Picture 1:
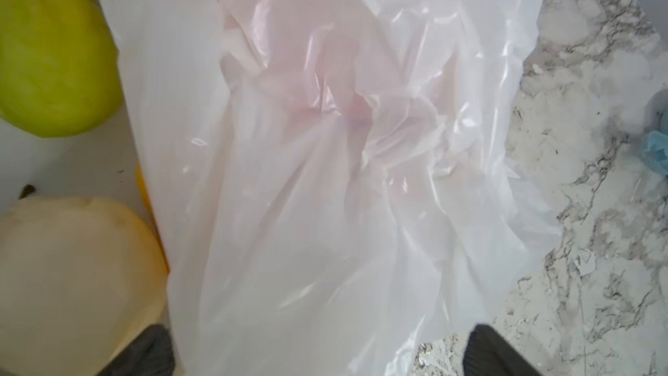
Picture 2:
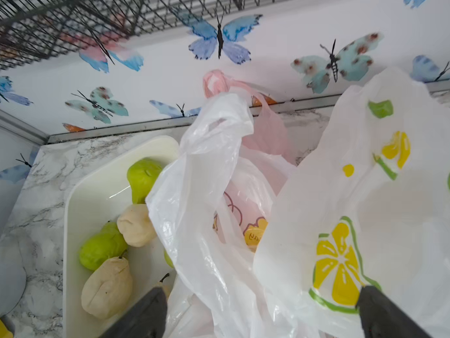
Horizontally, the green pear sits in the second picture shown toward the left.
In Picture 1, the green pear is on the left.
